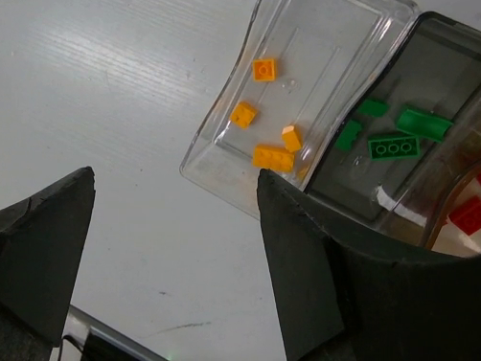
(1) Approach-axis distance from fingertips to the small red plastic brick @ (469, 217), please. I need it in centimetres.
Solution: 4.1cm
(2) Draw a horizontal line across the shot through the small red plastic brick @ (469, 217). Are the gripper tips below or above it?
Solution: Above
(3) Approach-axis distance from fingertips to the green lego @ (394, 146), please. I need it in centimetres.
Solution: 8.2cm
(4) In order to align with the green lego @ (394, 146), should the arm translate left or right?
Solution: Right
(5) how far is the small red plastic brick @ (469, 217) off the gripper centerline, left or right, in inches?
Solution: 8.0in right
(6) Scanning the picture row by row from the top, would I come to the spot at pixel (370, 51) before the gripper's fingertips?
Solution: Yes
